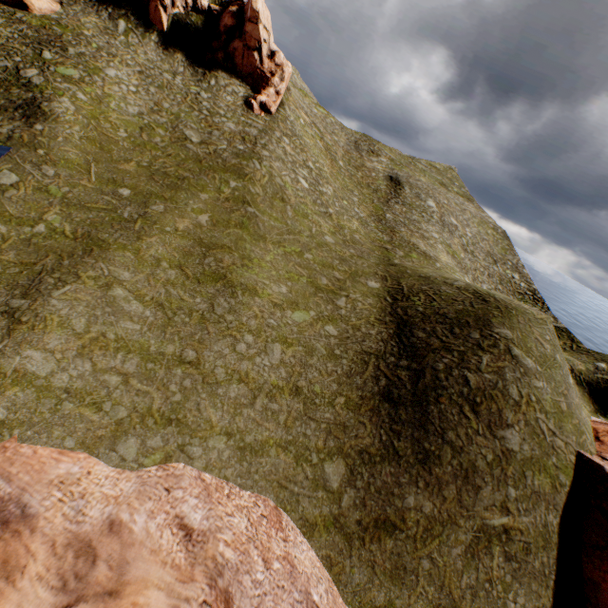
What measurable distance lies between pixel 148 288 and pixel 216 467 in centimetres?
1096

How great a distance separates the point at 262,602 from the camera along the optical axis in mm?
11492

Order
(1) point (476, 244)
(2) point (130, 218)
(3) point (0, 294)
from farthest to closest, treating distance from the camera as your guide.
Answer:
(1) point (476, 244), (2) point (130, 218), (3) point (0, 294)

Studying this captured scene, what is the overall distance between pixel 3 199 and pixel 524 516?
35650mm

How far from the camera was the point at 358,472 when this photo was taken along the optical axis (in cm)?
1661

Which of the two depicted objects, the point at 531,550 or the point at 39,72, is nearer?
the point at 531,550

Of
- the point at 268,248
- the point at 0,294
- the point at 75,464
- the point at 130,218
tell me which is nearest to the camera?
the point at 75,464

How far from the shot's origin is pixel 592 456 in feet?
64.3

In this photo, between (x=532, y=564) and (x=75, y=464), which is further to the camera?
(x=532, y=564)

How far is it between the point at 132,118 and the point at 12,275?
62.5 feet

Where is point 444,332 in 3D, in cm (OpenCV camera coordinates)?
(1002, 207, 2173)

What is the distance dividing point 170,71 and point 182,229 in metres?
23.7

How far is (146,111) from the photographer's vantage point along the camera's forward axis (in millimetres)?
28953

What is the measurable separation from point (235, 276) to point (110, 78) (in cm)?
2427

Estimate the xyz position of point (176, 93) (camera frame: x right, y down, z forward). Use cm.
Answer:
(-1353, -2228, 3219)

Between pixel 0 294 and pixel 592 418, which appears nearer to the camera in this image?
pixel 0 294

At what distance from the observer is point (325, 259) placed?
27359mm

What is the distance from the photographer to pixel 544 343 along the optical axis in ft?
72.7

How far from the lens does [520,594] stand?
1550 cm

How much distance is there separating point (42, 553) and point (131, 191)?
21.4 m

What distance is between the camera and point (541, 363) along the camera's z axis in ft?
69.8

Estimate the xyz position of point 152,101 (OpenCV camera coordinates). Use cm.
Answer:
(-1494, -1999, 2997)

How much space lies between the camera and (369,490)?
16.1 m
